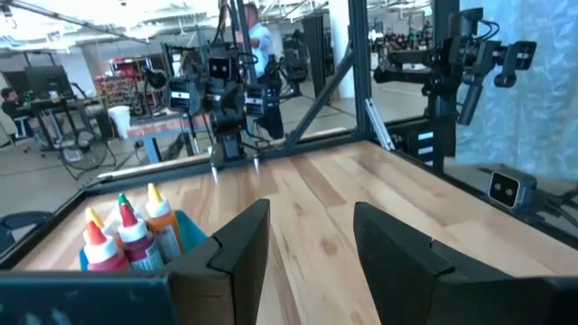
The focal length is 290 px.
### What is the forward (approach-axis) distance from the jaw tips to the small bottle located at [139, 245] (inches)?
7.0

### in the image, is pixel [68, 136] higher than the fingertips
yes

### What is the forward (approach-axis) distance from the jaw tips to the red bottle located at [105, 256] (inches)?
5.8

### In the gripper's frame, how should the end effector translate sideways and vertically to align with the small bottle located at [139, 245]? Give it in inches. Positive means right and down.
(-7.1, 5.5)

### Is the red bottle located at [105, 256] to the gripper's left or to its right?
left

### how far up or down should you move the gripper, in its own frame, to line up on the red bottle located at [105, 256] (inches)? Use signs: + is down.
5.2

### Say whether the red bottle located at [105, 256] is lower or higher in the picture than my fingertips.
lower

